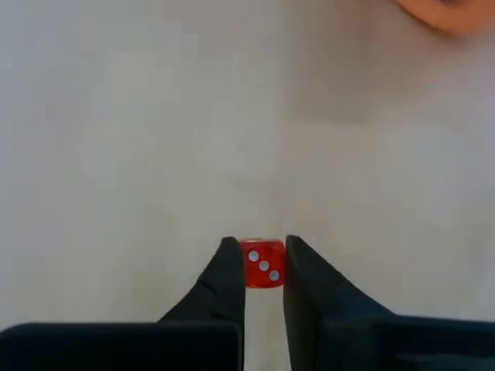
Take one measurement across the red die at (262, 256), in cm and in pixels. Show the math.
Physical size ≈ 1.4 cm
Endpoints: (262, 239), (262, 287)
Size in pixels = 287 − 239 = 48 px
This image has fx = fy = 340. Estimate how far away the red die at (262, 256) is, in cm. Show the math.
Distance = focal length × physical size / size in pixels = 340 × 1.4 / 48 = 9.9 cm
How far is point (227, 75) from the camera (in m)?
0.19
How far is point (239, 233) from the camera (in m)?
0.18
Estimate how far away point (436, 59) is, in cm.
20.0
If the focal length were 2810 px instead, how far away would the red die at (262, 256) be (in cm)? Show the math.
Distance = focal length × physical size / size in pixels = 2810 × 1.4 / 48 = 82.0 cm
